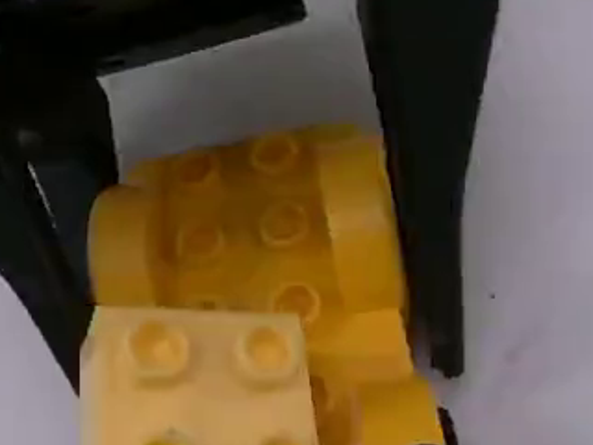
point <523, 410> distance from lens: 5.4in.
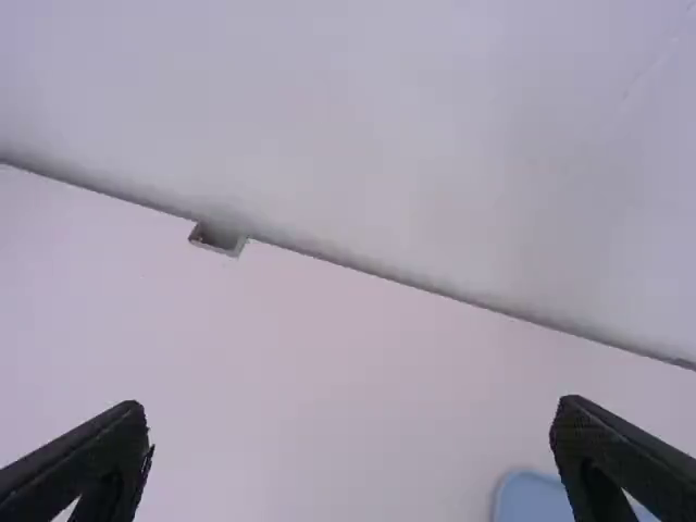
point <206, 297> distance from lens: 18.4in.
